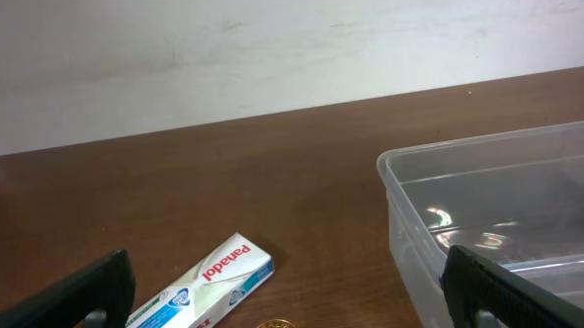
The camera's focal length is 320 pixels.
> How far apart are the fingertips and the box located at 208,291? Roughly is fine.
~0.19 m.
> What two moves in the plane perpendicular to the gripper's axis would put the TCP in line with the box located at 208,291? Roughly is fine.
Left by 0.07 m, down by 0.14 m.
